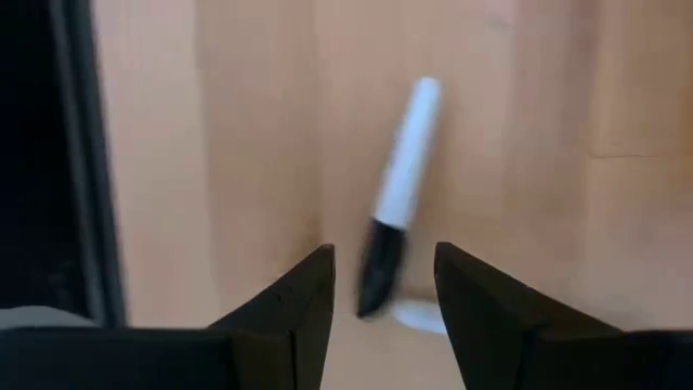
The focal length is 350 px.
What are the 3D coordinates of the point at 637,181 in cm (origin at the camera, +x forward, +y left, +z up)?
(11.8, -9.7, 0.5)

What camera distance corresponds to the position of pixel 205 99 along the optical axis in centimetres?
13.7

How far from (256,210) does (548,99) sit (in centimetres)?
11.4

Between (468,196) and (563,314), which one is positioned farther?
(468,196)

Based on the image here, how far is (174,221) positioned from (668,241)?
0.184m

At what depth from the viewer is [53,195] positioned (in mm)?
147

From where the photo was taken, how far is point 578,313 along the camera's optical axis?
0.065 m

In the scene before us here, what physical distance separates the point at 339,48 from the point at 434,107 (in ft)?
0.131

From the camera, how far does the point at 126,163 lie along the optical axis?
0.147 meters

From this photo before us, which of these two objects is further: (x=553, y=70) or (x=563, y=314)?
(x=553, y=70)

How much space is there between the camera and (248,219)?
14.3 centimetres

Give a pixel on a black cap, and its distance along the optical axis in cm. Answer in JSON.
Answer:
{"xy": [380, 264], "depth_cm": 12.8}

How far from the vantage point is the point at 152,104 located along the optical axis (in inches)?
5.53

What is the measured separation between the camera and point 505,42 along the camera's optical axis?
11.7 cm

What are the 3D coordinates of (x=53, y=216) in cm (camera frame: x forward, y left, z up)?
(14.9, 12.5, -0.8)

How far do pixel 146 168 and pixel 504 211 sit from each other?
14.2 cm

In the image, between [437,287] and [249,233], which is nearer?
[437,287]

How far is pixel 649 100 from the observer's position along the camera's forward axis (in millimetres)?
114
